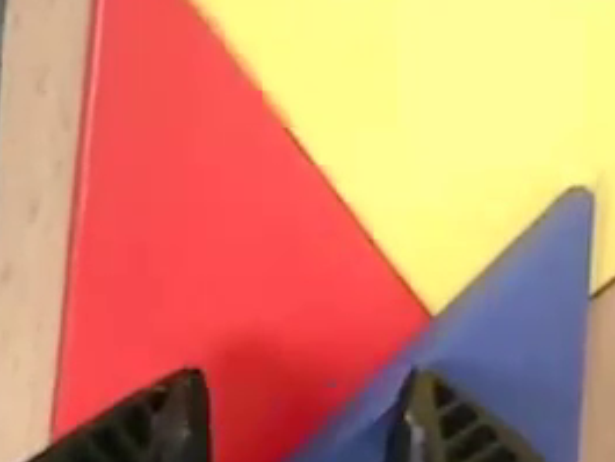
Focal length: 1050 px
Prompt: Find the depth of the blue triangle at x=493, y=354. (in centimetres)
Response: 13.7 cm or so.

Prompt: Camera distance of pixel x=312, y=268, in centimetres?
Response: Estimated at 13.5 cm.

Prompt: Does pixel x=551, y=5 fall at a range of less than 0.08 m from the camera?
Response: no

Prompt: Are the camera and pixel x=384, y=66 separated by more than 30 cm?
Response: no

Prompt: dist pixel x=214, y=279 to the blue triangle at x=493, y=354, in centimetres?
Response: ~3.7 cm

